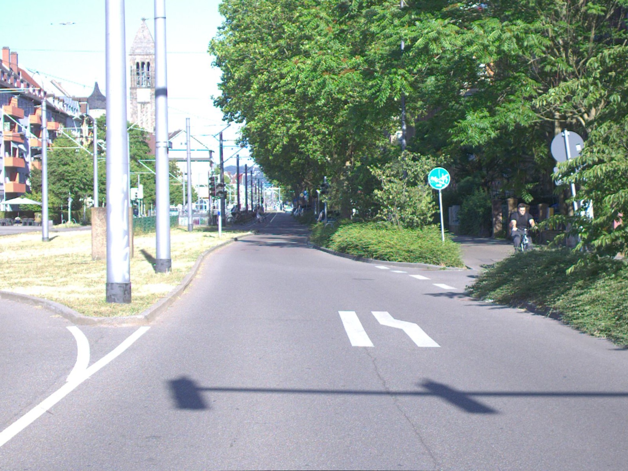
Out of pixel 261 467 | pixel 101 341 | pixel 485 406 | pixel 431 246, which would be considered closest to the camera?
pixel 261 467

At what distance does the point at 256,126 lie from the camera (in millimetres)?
74643

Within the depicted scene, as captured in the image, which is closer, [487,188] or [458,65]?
[458,65]

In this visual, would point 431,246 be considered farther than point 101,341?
Yes

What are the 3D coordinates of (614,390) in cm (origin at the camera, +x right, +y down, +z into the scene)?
(267, 137, 1195)

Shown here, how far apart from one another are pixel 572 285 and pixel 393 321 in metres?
2.97

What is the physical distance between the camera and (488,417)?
10411 mm

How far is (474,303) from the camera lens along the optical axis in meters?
22.8

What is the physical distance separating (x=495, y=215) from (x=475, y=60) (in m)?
24.9

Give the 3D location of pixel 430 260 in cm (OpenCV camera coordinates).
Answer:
(313, 65, 3624)

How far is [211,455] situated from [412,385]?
13.2 feet

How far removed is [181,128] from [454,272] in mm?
7138

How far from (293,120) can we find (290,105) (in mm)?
2184

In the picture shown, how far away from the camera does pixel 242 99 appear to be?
7372cm

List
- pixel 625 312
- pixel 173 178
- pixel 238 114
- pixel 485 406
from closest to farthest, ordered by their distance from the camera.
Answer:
pixel 485 406 → pixel 625 312 → pixel 173 178 → pixel 238 114

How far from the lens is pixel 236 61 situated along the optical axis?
77.0 m

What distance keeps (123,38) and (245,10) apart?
56.8m

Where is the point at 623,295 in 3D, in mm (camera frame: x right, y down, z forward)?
(4007, 768, 17424)

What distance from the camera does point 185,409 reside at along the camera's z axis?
10618 mm

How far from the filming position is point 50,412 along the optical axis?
1029 centimetres

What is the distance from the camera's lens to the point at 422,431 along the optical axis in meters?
9.76

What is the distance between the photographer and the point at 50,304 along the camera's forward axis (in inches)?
828

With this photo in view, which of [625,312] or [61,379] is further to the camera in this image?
[625,312]
